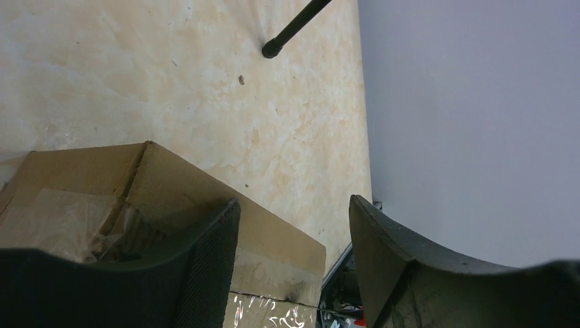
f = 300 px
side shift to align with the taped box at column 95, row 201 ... Left: 7.4 cm.
